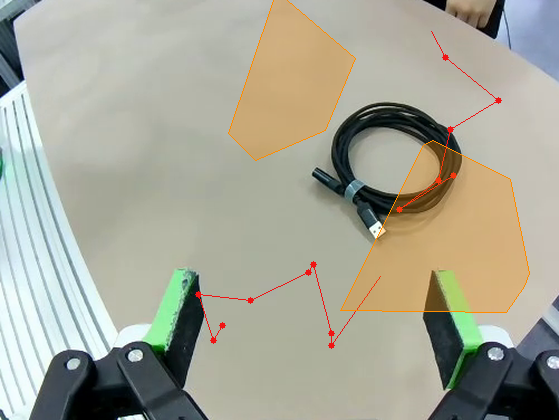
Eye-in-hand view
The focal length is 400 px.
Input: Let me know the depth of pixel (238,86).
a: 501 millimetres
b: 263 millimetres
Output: a
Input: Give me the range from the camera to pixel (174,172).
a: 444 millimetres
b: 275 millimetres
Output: a
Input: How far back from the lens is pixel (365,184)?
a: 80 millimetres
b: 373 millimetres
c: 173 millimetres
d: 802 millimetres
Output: b
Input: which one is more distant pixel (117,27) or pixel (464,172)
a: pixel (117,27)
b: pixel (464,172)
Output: a
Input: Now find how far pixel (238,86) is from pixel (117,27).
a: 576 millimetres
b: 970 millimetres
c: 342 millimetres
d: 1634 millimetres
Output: c
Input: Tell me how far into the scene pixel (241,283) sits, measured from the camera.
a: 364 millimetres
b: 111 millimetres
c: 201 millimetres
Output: a
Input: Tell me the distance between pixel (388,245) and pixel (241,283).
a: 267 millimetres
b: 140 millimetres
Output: b
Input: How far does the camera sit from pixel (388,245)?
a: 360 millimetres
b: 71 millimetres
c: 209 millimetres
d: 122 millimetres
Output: a
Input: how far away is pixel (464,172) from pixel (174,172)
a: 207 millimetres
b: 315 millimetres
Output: b
